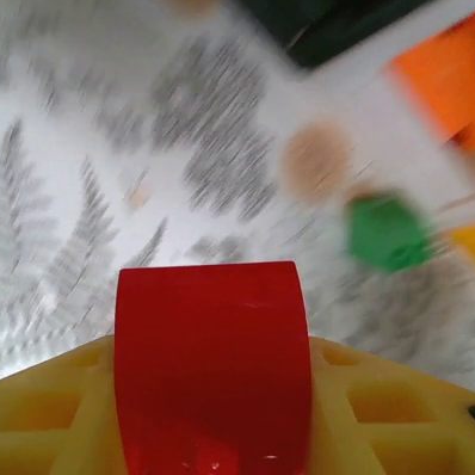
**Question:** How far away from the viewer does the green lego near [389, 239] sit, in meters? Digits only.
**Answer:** 0.229

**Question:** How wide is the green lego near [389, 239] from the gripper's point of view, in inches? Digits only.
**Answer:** 1.5

